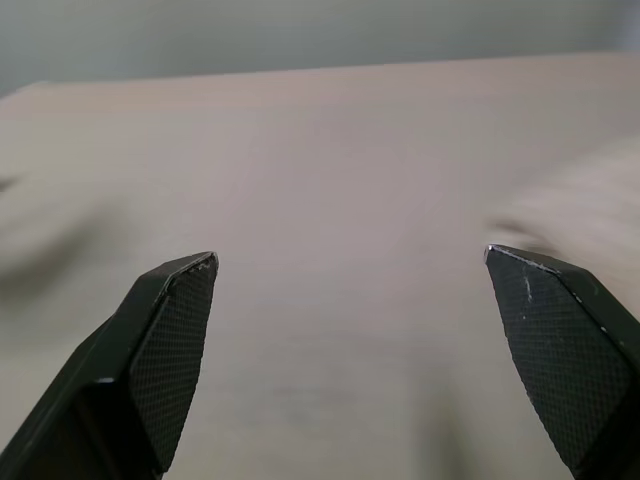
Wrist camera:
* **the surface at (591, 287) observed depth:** 72 millimeters
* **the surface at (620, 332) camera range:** 62 millimeters
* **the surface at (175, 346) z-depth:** 73 millimeters
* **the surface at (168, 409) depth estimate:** 69 millimeters
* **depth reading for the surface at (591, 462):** 64 millimeters
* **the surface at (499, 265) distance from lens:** 95 millimeters
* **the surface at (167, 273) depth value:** 78 millimeters
